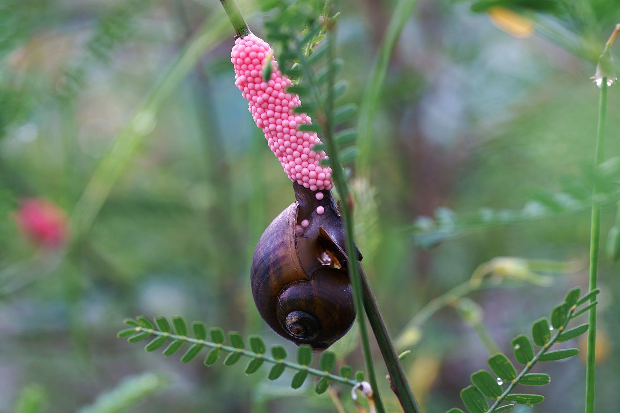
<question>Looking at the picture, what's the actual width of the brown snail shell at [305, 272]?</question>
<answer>37 millimetres.</answer>
